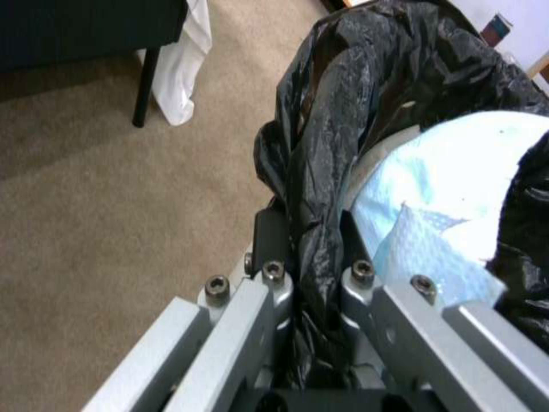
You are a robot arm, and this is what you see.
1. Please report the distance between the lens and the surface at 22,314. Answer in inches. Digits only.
16.1
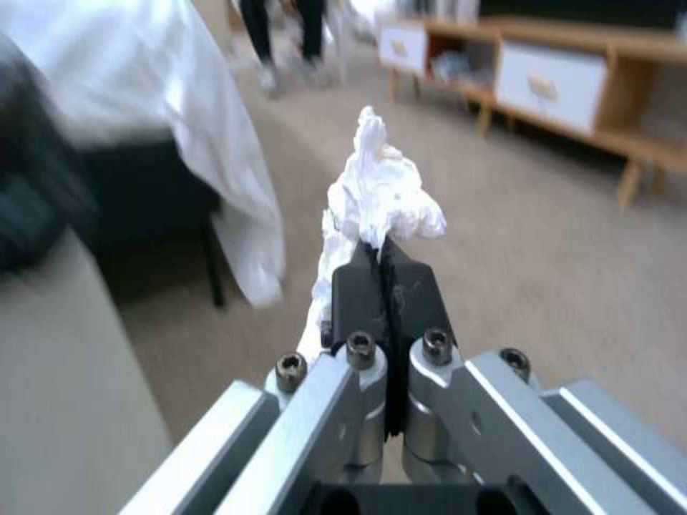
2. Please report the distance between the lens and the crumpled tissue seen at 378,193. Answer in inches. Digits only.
5.1
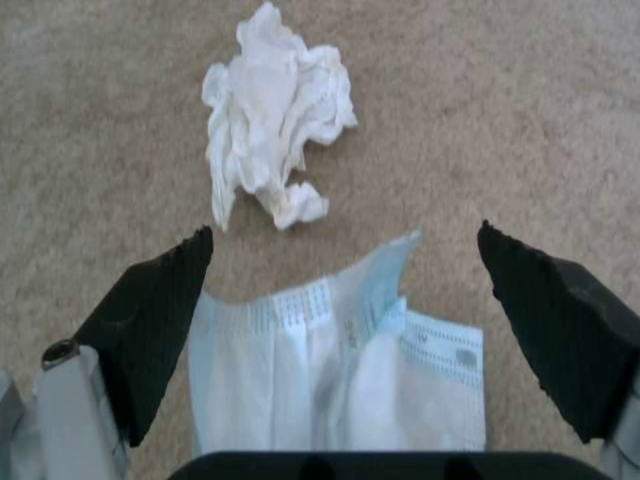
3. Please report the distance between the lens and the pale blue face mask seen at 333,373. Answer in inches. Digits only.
4.9
